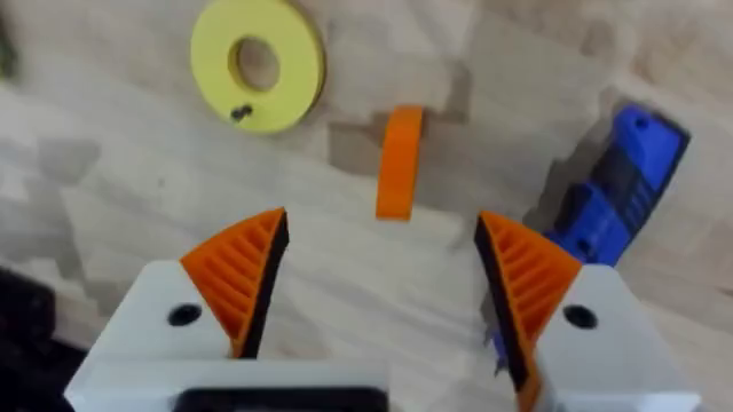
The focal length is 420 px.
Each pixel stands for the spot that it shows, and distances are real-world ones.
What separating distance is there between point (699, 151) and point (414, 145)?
0.627 ft

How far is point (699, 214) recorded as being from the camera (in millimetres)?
289

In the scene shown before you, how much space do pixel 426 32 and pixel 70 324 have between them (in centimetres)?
46.6

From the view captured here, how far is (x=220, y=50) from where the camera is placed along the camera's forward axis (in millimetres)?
278

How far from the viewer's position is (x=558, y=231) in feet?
0.93

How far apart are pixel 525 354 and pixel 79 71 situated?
1.186ft

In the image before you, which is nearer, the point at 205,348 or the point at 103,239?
the point at 205,348

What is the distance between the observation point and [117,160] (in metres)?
0.35

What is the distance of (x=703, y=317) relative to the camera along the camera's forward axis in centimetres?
32.3

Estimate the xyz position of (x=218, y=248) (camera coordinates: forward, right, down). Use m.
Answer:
(0.147, -0.053, 0.017)

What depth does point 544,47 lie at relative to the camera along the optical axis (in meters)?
0.26

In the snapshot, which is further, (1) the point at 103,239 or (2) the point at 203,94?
(1) the point at 103,239

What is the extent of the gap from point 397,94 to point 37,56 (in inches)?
10.89

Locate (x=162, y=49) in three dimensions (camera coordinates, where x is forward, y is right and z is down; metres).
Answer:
(0.300, -0.150, -0.108)

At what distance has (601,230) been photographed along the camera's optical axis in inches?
10.45

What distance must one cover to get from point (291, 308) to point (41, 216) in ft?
0.81

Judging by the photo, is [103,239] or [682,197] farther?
[103,239]

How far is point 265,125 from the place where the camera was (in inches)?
11.65

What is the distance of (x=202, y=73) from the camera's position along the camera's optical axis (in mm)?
287

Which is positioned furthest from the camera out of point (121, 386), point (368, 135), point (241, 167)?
point (241, 167)

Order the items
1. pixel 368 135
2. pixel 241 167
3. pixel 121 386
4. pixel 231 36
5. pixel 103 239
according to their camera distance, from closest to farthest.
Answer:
pixel 121 386 < pixel 231 36 < pixel 368 135 < pixel 241 167 < pixel 103 239

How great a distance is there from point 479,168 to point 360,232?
0.11 meters

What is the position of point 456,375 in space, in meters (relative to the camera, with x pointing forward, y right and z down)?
(0.390, 0.080, 0.164)
